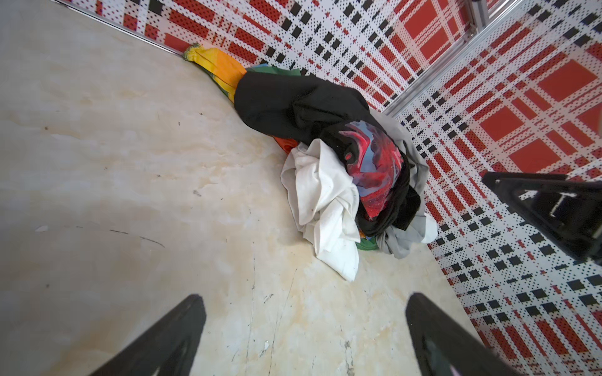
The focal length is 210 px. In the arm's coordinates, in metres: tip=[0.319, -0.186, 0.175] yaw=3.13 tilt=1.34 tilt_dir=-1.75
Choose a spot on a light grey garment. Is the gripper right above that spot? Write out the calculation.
Light grey garment: pixel (393, 242)
Where the gripper would land: (195, 368)
Error right in the image: about 0.290 m
Error up in the image: about 0.196 m
Image right, in the arm's axes = (cos(yaw), sin(yaw)) = (cos(3.13), sin(3.13)) = (-1.000, 0.012)
Image up, in the arm's axes = (-sin(yaw), cos(yaw)) = (-0.012, -1.000)
Move = error right * image right + error up * image up = 0.290 * (-1.000, 0.012) + 0.196 * (-0.012, -1.000) = (-0.292, -0.193) m
Goal = tip + move = (0.319, -0.186) + (-0.292, -0.193) = (0.027, -0.379) m
Length of the move = sqrt((-0.292)^2 + (-0.193)^2) = 0.350 m
Lined up (within 0.02 m)? 0.350 >= 0.02, so no
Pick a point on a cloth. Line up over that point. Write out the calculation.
Cloth: pixel (320, 187)
Where the gripper would land: (195, 368)
Error right in the image: about 0.086 m
Error up in the image: about 0.193 m
Image right, in the arm's axes = (cos(yaw), sin(yaw)) = (cos(3.13), sin(3.13)) = (-1.000, 0.012)
Image up, in the arm's axes = (-sin(yaw), cos(yaw)) = (-0.012, -1.000)
Move = error right * image right + error up * image up = 0.086 * (-1.000, 0.012) + 0.193 * (-0.012, -1.000) = (-0.088, -0.192) m
Goal = tip + move = (0.319, -0.186) + (-0.088, -0.192) = (0.231, -0.378) m
Length of the move = sqrt((-0.088)^2 + (-0.192)^2) = 0.211 m
Already lined up (within 0.02 m)? 0.211 >= 0.02, so no
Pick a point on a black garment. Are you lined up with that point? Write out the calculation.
Black garment: pixel (302, 108)
Where the gripper would land: (195, 368)
Error right in the image: about 0.031 m
Error up in the image: about 0.319 m
Image right, in the arm's axes = (cos(yaw), sin(yaw)) = (cos(3.13), sin(3.13)) = (-1.000, 0.012)
Image up, in the arm's axes = (-sin(yaw), cos(yaw)) = (-0.012, -1.000)
Move = error right * image right + error up * image up = 0.031 * (-1.000, 0.012) + 0.319 * (-0.012, -1.000) = (-0.035, -0.319) m
Goal = tip + move = (0.319, -0.186) + (-0.035, -0.319) = (0.284, -0.505) m
Length of the move = sqrt((-0.035)^2 + (-0.319)^2) = 0.321 m
Lined up (within 0.02 m)? 0.321 >= 0.02, so no
